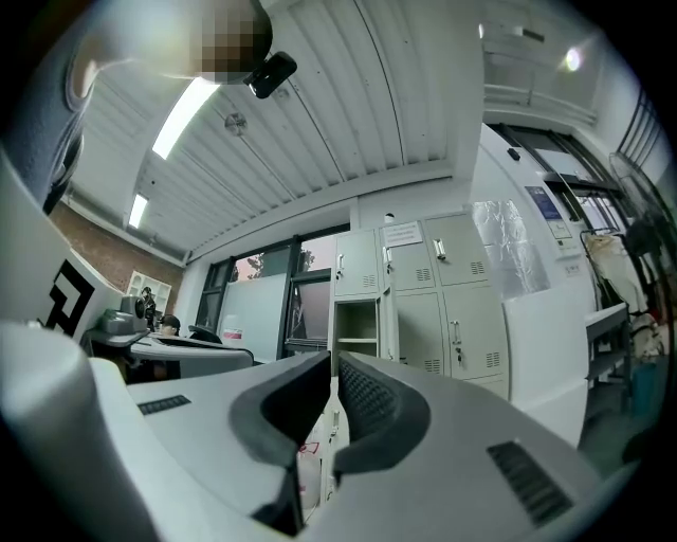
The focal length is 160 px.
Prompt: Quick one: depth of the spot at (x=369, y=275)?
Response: ~34.9 inches.

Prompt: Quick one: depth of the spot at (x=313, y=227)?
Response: ~85.0 inches.

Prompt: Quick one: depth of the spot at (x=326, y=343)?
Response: ~61.3 inches.

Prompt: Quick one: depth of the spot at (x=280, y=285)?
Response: ~85.4 inches.

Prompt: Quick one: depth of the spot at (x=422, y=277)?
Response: ~30.1 inches.

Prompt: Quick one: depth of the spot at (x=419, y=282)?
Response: ~30.1 inches.

